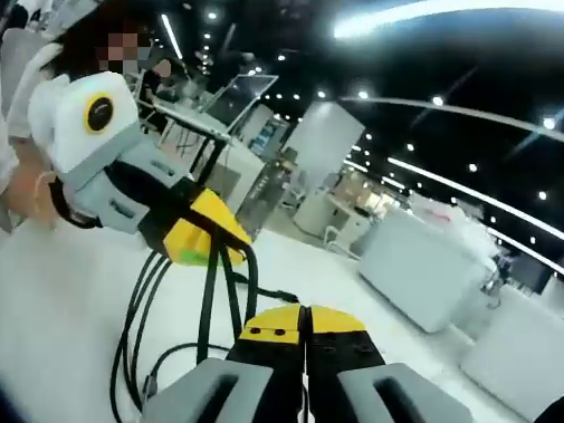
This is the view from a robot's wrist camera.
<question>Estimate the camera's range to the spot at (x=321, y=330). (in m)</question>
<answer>From the lens, the spot at (x=321, y=330) is about 0.084m away.</answer>
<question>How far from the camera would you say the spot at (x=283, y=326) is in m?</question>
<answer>The spot at (x=283, y=326) has a depth from the camera of 0.086m.</answer>
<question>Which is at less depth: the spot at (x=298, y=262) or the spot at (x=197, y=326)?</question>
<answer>When the spot at (x=298, y=262) and the spot at (x=197, y=326) are compared by distance to the camera, the closer is the spot at (x=197, y=326).</answer>
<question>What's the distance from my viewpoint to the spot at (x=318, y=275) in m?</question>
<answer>The spot at (x=318, y=275) sits 0.407m from the camera.</answer>
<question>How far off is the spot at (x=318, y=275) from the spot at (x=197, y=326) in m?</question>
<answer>The spot at (x=197, y=326) and the spot at (x=318, y=275) are 0.239m apart.</answer>
